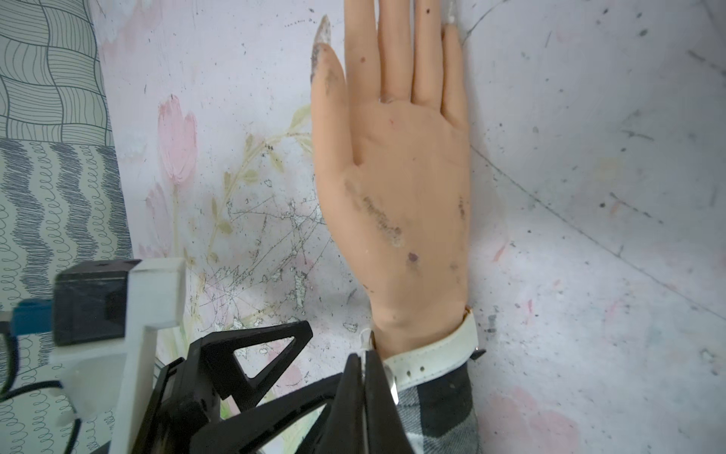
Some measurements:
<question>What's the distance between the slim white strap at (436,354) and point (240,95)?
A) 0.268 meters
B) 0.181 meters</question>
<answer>A</answer>
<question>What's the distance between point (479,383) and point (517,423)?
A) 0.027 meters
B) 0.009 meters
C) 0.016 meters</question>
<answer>A</answer>
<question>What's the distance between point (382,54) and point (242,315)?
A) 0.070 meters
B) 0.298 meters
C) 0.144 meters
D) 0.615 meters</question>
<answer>B</answer>
